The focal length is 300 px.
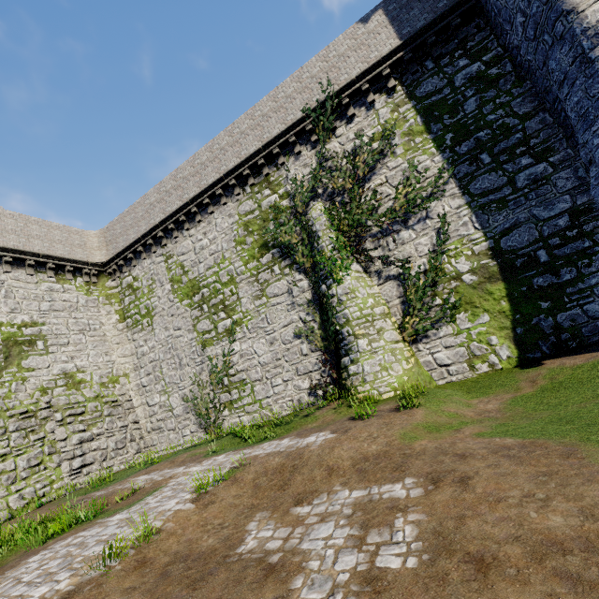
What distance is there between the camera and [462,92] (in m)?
12.2

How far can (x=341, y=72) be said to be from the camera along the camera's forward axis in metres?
14.0

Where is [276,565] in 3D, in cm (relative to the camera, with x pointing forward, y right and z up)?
(434, -33, -386)

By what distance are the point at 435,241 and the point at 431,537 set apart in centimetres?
1066

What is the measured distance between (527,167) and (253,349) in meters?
13.9

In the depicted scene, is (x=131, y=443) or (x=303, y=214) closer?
(x=303, y=214)

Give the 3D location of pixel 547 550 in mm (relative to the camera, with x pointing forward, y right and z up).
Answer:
(3178, 2627, -2666)

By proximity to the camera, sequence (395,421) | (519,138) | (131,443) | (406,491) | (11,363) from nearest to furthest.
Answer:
(406,491)
(395,421)
(519,138)
(11,363)
(131,443)

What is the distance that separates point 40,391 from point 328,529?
17.3 metres

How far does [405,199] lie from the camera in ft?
40.8

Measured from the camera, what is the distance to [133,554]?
5.61 meters

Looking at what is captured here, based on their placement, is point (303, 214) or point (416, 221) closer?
point (416, 221)

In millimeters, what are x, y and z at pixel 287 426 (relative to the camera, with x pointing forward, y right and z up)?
(11891, -464, -5035)

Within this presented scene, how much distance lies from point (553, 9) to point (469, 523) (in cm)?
1345

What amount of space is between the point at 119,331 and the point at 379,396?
1741 centimetres

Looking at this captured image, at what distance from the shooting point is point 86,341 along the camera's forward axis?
18.3 metres

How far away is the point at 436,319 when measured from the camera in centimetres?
1195

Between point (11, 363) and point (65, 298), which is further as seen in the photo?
point (65, 298)

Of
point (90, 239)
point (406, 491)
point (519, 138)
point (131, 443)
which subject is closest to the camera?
point (406, 491)

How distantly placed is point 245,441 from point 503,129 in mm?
15969

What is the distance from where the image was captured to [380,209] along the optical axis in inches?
522

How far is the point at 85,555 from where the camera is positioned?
594cm

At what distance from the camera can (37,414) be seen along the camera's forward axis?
14.6 m
